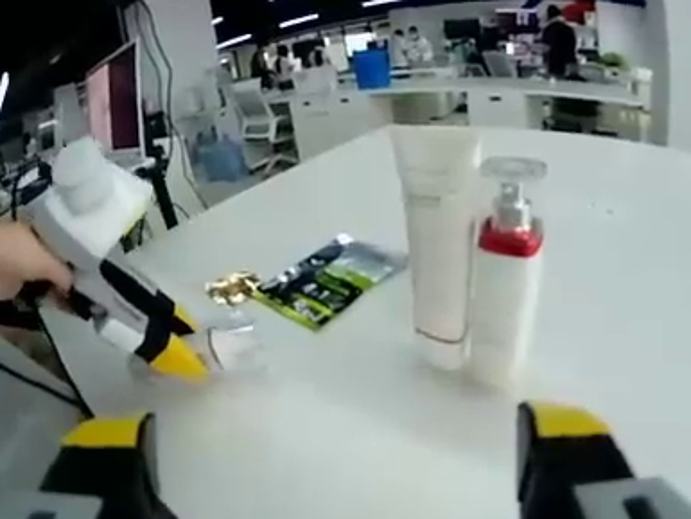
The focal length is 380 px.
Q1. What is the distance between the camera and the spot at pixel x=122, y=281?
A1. roughly 27.1 cm

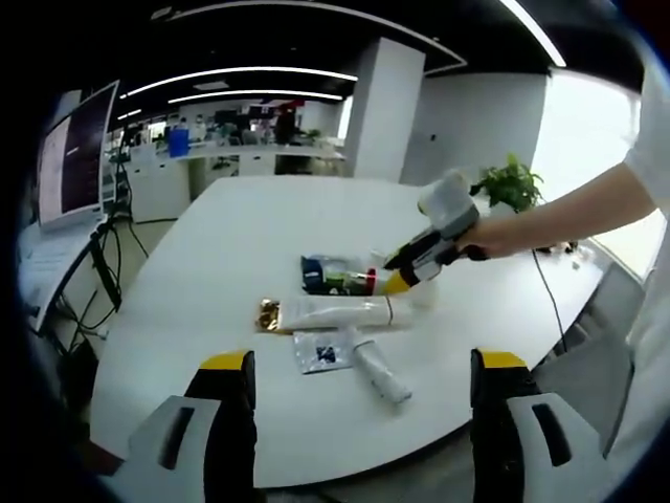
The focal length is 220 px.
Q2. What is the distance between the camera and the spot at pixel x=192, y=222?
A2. roughly 48.2 cm

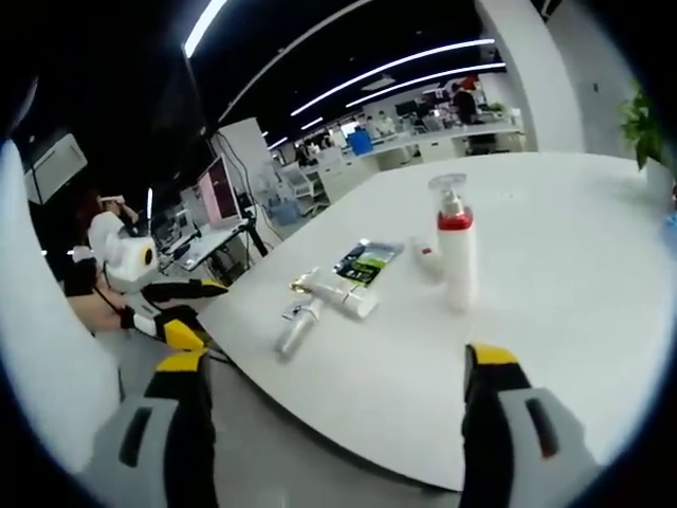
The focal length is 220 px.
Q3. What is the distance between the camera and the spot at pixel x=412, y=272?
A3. roughly 35.8 cm

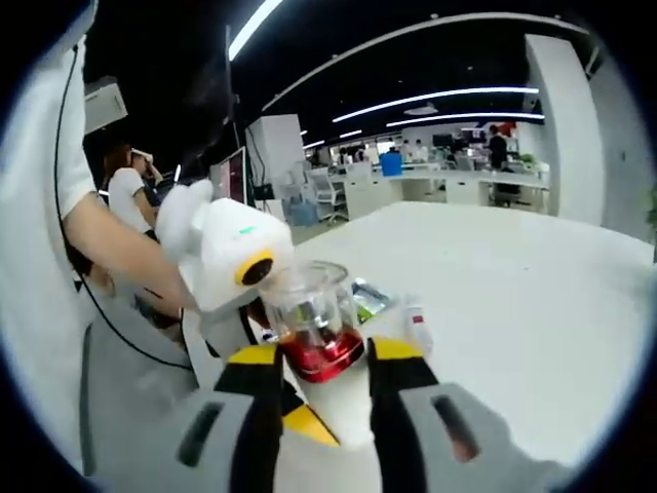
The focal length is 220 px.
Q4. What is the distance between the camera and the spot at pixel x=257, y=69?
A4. roughly 234.3 cm

